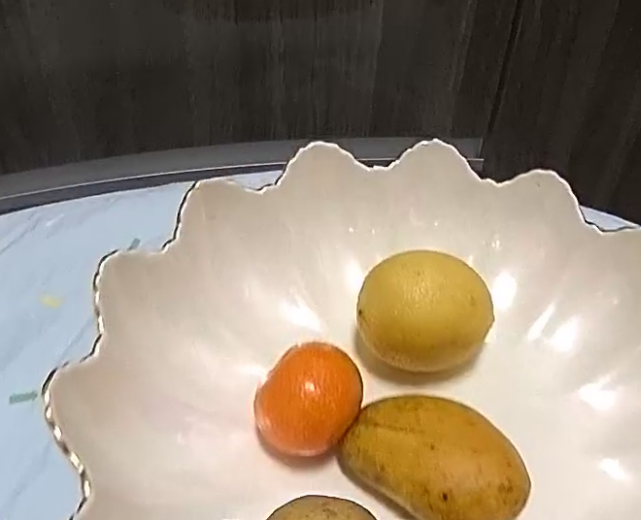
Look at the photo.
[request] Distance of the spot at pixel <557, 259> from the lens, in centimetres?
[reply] The depth is 29.4 cm.
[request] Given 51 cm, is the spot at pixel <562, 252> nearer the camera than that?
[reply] Yes.
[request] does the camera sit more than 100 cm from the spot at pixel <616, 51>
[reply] No.
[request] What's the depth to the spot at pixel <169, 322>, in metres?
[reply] 0.251 m, roughly.
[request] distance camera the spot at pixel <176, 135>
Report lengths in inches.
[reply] I'd estimate 20.1 in.
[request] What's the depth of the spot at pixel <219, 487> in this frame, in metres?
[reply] About 0.224 m from the camera.
